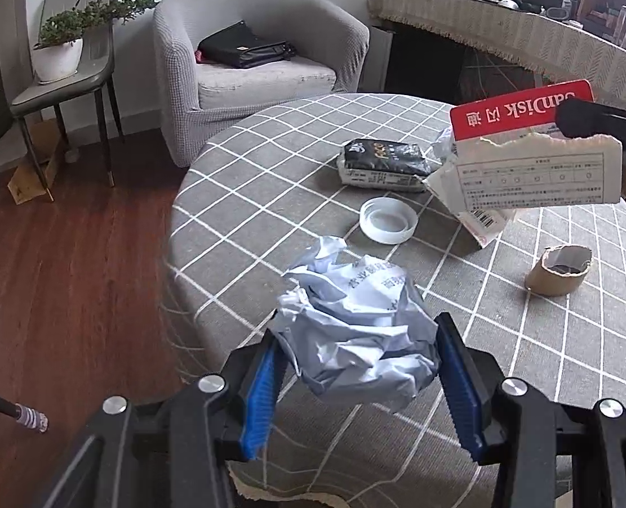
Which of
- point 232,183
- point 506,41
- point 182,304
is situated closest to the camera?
point 182,304

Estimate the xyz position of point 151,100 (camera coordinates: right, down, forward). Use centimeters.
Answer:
(-79.2, -70.0, 140.2)

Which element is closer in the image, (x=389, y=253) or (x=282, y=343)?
(x=282, y=343)

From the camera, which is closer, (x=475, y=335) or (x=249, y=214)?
(x=475, y=335)

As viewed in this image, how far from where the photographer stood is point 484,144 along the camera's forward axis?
0.117m

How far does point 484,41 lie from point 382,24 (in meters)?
0.706

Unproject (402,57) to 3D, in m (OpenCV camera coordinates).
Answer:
(0.396, -0.926, 1.399)

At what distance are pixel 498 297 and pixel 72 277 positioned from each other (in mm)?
1059

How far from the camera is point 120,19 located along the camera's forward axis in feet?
3.467

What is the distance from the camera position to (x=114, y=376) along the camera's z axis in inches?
25.94

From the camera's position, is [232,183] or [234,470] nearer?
[234,470]

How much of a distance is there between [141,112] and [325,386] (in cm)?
171.8

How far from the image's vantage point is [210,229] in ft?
0.761

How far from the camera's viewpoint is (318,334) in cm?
9.5

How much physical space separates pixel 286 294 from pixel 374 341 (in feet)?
0.095

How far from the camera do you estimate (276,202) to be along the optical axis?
257 mm

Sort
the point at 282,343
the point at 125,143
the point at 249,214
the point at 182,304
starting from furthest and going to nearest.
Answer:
1. the point at 125,143
2. the point at 249,214
3. the point at 182,304
4. the point at 282,343

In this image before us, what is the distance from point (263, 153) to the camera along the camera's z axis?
309 millimetres

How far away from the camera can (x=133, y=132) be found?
1.466m

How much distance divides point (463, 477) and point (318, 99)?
427 millimetres

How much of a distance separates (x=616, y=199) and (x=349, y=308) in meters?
0.114

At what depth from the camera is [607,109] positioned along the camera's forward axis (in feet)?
0.323

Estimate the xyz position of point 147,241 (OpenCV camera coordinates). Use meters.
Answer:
(-0.500, -0.030, 0.962)
